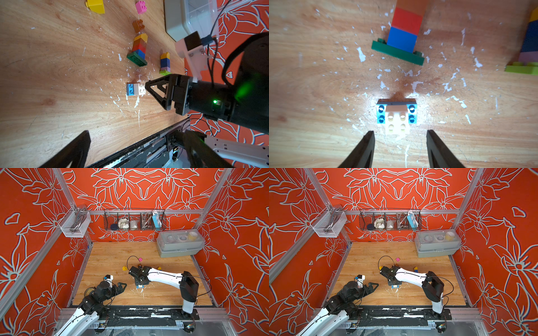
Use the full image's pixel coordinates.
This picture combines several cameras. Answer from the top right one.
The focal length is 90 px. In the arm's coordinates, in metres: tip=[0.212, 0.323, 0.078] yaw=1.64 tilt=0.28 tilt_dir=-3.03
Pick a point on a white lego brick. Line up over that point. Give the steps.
White lego brick: pixel (397, 122)
Spot straight below the gripper: (401, 118)
Error right in the picture ~ -0.006 m
Error up in the picture ~ -0.006 m
Picture right, in the arm's axes = (cos(yaw), sin(yaw)) = (cos(1.64), sin(1.64)) = (-0.069, 0.998)
Picture up, in the arm's axes = (-sin(yaw), cos(yaw)) = (-0.998, -0.069)
Move = error right * picture right + error up * picture up = -0.006 * (-0.069, 0.998) + (-0.006) * (-0.998, -0.069) = (0.006, -0.006) m
Target = tip + move = (0.212, 0.323) + (0.006, -0.006) = (0.218, 0.317) m
Distance to move = sqrt(0.006**2 + (-0.006)**2) = 0.008 m
Lined up already (within 0.02 m)? 0.008 < 0.02, so yes
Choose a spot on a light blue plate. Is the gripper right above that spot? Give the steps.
Light blue plate: pixel (381, 114)
Spot straight below the gripper: (401, 118)
Error right in the picture ~ -0.033 m
Error up in the picture ~ -0.007 m (measured parallel to the ground, though from here the point appears above the landing spot)
Picture right, in the arm's axes = (cos(yaw), sin(yaw)) = (cos(1.64), sin(1.64)) = (-0.069, 0.998)
Picture up, in the arm's axes = (-sin(yaw), cos(yaw)) = (-0.998, -0.069)
Move = error right * picture right + error up * picture up = -0.033 * (-0.069, 0.998) + (-0.007) * (-0.998, -0.069) = (0.009, -0.032) m
Target = tip + move = (0.212, 0.323) + (0.009, -0.032) = (0.221, 0.291) m
Distance to move = sqrt(0.009**2 + (-0.032)**2) = 0.033 m
Lined up (within 0.02 m)? 0.033 >= 0.02, so no
